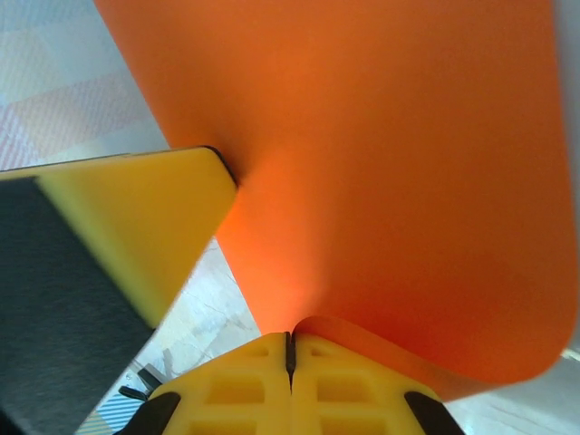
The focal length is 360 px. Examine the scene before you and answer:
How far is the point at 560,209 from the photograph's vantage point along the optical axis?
0.156 ft

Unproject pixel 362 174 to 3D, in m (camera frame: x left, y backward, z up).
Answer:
(-0.014, -0.066, 0.008)

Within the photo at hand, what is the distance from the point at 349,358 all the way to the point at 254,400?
0.84 inches

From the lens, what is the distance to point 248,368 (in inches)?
2.84

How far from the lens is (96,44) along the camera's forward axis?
110mm

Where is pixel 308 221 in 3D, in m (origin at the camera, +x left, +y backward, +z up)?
(-0.005, -0.081, -0.001)

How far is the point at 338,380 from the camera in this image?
0.233ft

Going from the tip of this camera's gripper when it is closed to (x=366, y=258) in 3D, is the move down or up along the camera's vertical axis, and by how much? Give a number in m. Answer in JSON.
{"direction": "up", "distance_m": 0.027}

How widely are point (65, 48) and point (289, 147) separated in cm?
10.4

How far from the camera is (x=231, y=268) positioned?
0.408 feet

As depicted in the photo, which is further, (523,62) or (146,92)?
(146,92)

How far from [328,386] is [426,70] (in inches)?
2.36

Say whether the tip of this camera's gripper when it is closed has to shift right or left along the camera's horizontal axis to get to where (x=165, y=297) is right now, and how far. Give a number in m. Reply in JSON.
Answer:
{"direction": "left", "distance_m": 0.026}

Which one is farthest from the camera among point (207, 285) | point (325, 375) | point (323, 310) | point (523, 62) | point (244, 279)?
point (207, 285)

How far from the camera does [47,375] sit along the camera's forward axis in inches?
2.41

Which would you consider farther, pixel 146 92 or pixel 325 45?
pixel 146 92

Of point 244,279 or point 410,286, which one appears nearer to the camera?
point 410,286

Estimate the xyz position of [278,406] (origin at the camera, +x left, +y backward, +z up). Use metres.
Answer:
(0.001, -0.059, -0.031)

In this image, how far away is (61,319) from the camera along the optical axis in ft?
0.201

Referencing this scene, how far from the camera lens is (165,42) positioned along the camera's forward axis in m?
0.086

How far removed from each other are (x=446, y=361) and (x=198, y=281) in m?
0.113

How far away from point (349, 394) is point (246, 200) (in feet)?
0.171

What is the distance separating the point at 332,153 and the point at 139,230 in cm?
4.0

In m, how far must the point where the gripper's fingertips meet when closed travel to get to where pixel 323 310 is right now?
0.014

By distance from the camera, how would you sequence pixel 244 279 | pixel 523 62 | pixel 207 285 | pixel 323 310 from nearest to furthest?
pixel 523 62, pixel 323 310, pixel 244 279, pixel 207 285

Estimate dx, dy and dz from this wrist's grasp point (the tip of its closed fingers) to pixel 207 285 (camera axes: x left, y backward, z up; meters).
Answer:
(0.036, -0.062, 0.006)

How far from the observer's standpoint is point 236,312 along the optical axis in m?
0.149
